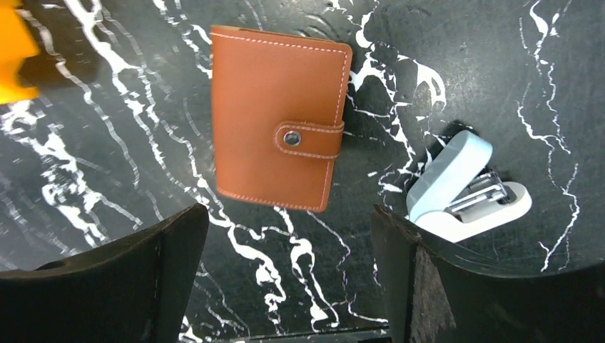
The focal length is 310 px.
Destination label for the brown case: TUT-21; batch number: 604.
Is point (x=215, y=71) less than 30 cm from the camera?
yes

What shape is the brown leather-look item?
Rectangular

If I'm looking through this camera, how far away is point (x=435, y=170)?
Maybe 18.3 cm.

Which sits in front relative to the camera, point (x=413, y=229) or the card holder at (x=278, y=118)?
Point (x=413, y=229) is in front.

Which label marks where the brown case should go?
TUT-21

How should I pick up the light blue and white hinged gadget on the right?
Grip it gently by its outer sides and keep clear of the metal parts in the hinged opening.

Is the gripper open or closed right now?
Open

